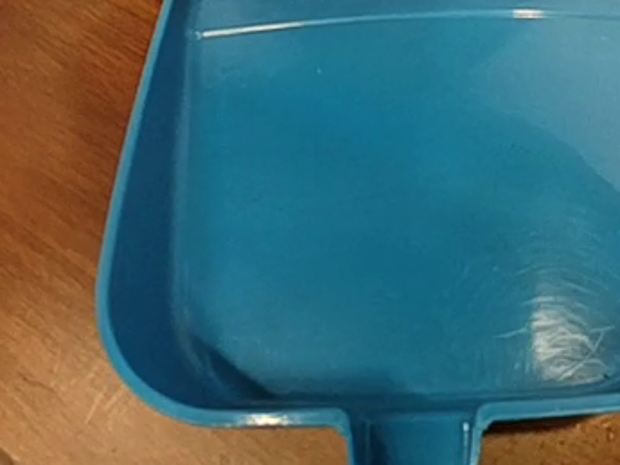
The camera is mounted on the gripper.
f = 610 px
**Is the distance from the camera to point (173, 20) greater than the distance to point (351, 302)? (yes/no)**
yes

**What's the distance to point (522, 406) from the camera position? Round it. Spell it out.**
three inches

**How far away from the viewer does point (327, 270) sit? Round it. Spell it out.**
five inches

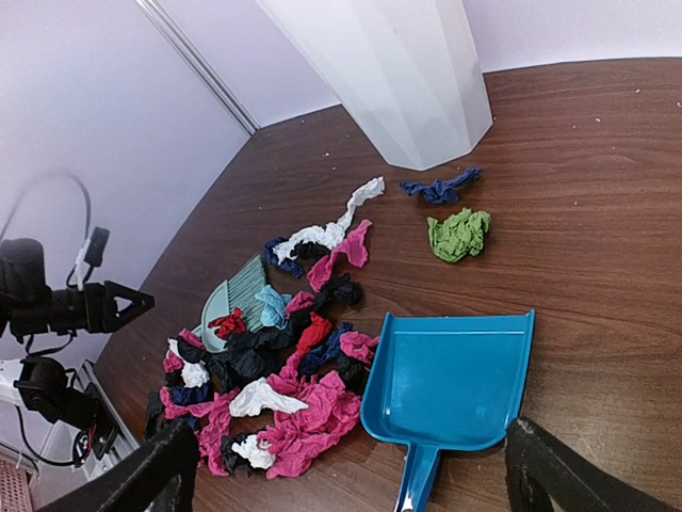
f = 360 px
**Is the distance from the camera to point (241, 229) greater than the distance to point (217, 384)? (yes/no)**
yes

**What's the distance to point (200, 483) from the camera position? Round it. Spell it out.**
three inches

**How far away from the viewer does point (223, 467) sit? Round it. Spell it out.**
twelve inches

